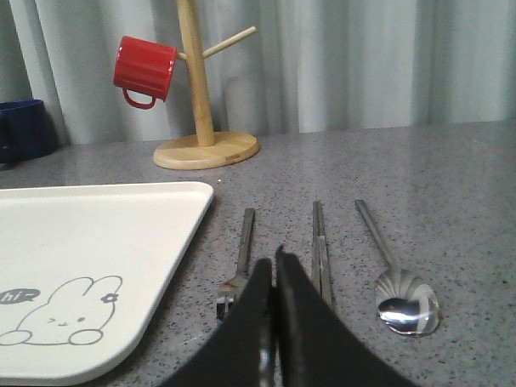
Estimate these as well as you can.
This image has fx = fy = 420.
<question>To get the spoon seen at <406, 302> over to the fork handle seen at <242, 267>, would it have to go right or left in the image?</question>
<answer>left</answer>
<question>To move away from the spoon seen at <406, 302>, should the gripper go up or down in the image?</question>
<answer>up</answer>
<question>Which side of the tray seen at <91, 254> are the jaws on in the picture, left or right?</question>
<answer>right</answer>
